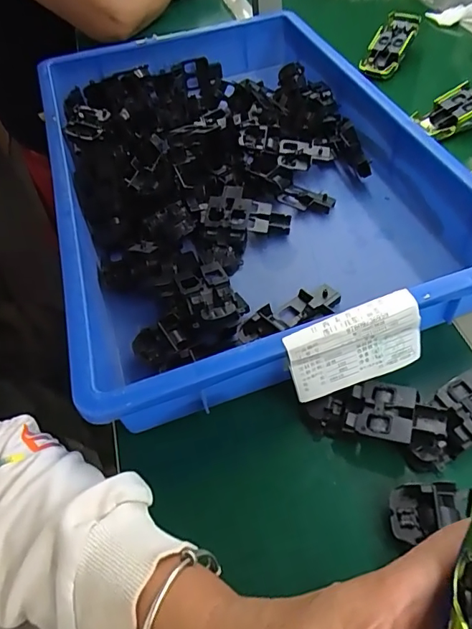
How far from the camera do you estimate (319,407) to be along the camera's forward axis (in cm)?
35.5

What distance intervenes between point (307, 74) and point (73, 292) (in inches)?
18.08

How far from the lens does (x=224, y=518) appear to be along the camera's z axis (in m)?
0.34

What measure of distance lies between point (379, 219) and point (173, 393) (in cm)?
30.1

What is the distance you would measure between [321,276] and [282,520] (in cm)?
21.5

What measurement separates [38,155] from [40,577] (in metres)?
1.06

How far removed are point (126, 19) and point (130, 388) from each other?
87.4cm

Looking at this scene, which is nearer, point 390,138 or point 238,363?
point 238,363

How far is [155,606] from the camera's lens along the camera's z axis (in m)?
0.23

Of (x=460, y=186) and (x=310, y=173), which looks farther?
(x=310, y=173)

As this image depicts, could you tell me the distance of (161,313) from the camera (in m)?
0.41

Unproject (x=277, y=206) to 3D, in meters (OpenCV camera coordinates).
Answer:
(0.044, -0.115, 0.490)

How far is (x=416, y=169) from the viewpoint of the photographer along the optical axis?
1.495 ft

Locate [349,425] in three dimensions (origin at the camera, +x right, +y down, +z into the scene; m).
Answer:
(0.083, 0.080, 0.338)

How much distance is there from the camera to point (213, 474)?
35.3cm

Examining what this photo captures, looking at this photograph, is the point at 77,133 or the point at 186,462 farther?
the point at 77,133

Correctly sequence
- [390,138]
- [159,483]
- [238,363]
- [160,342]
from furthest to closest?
1. [390,138]
2. [160,342]
3. [159,483]
4. [238,363]

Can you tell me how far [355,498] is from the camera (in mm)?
330

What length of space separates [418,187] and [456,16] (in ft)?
1.90

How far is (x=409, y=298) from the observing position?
1.072 feet

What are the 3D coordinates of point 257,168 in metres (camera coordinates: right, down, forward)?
(0.024, -0.161, 0.505)

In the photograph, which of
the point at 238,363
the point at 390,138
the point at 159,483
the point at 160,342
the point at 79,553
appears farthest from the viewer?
the point at 390,138

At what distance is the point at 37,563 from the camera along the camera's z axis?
0.27 m
